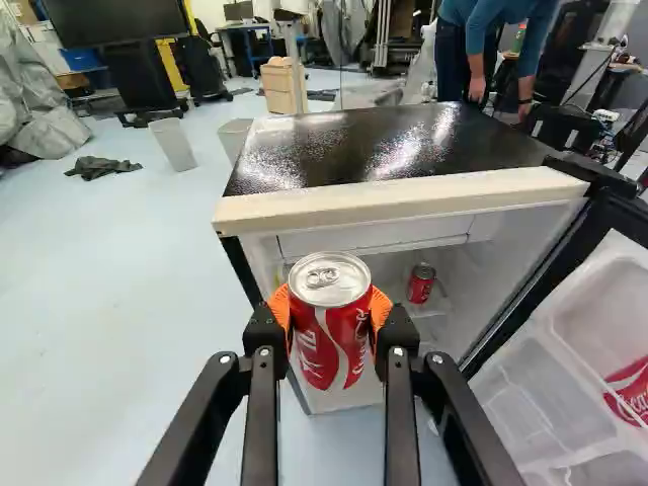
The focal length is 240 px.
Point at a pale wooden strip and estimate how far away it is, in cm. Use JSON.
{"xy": [489, 189], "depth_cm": 27.3}
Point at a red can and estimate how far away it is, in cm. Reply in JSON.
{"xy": [329, 282], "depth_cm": 17.9}
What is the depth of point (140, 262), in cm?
138.1
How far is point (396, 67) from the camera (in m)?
4.748
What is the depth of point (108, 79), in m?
4.131
